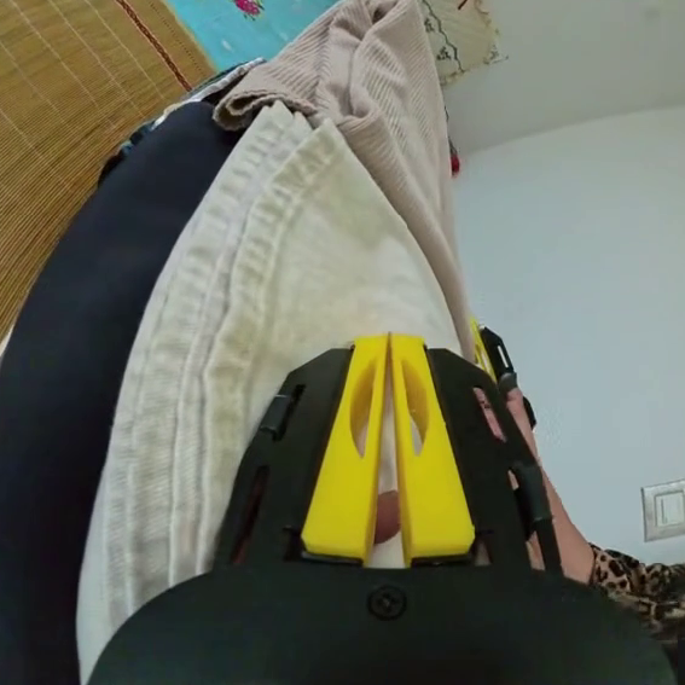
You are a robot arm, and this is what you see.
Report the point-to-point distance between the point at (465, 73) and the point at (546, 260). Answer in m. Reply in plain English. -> Close to 1.27 m.
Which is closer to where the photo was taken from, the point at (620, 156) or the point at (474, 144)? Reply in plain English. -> Pretty sure it's the point at (620, 156).
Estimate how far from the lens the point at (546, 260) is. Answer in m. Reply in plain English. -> 1.36 m from the camera.
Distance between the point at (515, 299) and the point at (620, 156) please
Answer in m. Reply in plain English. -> Just about 1.21 m.
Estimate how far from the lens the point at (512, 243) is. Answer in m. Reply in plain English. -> About 1.52 m.
